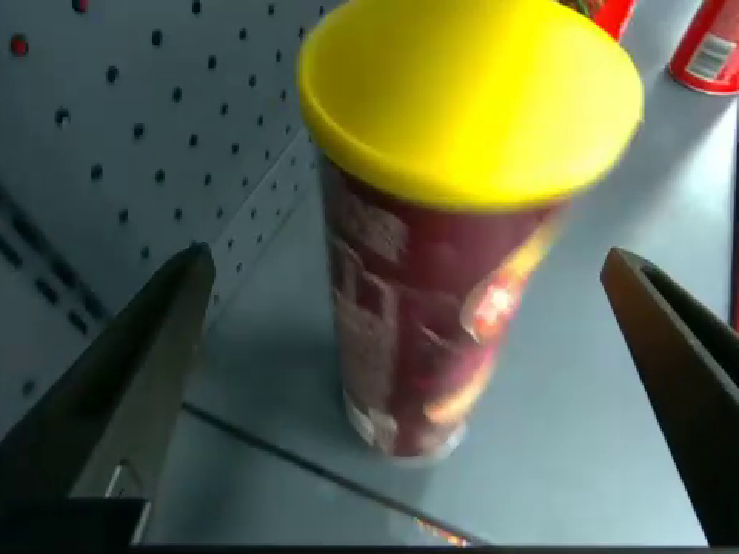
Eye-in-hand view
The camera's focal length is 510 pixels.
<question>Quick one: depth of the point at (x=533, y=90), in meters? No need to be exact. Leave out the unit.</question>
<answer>0.10</answer>
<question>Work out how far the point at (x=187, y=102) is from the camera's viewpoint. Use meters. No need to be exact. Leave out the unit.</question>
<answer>0.23</answer>
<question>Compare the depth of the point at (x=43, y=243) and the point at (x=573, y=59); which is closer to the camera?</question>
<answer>point at (x=573, y=59)</answer>
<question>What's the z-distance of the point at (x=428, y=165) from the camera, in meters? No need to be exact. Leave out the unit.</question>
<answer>0.09</answer>
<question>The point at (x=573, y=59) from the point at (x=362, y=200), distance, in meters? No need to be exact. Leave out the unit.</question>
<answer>0.05</answer>
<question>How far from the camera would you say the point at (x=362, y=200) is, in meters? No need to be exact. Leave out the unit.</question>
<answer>0.11</answer>
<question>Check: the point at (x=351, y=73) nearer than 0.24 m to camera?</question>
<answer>yep</answer>
